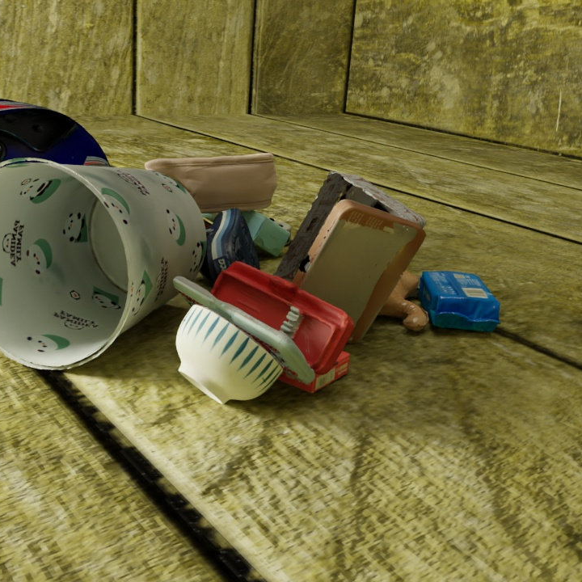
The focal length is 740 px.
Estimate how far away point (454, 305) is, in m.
1.030
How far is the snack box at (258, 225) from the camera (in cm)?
130.9
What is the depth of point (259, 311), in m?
0.770
